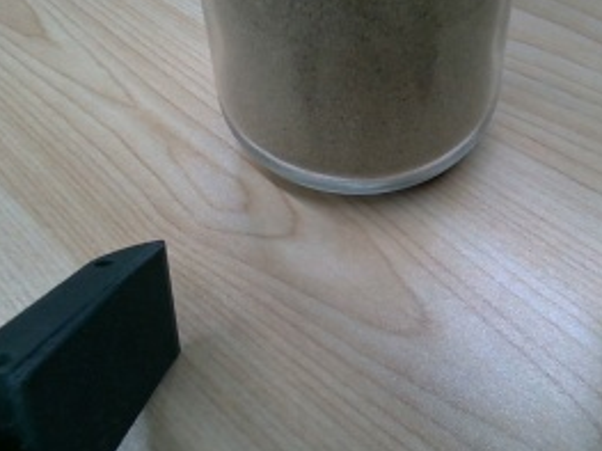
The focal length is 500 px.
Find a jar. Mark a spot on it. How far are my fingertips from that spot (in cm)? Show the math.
Where the fingertips would meet: pixel (407, 250), depth ≈ 11.2 cm
Jar: pixel (358, 65), depth ≈ 7.5 cm
Ahead = object depth − fingertip depth = 7.5 − 11.2 = -3.7 cm
Right of the fingertips ≈ -1.0 cm
Down from the fingertips ≈ -3.0 cm
Distance = √(ahead² + right² + down²) = √((-3.7)² + (-1.0)² + (-3.0)²) = 4.9 cm
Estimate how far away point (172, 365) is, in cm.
8.2
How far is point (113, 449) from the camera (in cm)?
6.0
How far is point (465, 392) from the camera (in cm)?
8.1
